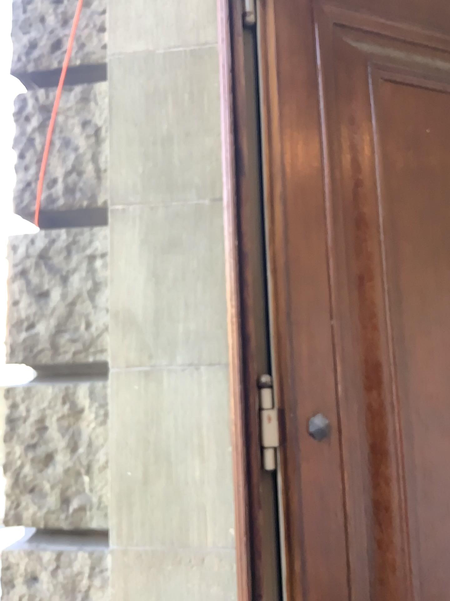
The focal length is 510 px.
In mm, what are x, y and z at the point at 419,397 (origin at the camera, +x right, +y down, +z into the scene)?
(542, 284, 1410)

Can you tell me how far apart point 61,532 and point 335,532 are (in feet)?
2.92

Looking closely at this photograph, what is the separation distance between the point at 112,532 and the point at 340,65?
4.96 feet

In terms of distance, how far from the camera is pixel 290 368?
1299mm

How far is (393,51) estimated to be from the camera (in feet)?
5.10

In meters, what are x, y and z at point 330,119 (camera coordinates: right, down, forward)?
(0.30, -0.50, 1.46)

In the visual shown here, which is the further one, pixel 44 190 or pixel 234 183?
pixel 44 190

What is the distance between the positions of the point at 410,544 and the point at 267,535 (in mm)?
395

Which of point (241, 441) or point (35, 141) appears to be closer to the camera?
point (241, 441)

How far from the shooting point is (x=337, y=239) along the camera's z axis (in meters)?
1.39

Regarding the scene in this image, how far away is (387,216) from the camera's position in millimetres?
1482

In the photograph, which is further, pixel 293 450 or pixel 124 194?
pixel 124 194

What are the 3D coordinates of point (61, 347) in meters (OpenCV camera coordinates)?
(-0.53, 0.17, 1.65)

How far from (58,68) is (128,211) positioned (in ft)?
2.04

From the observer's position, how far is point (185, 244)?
1556 mm

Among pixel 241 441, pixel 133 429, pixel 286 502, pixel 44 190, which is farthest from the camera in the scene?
pixel 44 190

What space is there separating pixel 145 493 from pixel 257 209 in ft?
2.88

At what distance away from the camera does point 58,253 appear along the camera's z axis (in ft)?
5.50

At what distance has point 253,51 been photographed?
55.8 inches

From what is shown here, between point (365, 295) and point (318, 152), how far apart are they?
1.36ft

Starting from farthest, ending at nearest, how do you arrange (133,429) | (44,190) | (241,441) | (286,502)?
(44,190) > (133,429) > (241,441) > (286,502)

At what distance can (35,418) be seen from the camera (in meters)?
1.63

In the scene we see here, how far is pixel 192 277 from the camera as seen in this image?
1.54 meters
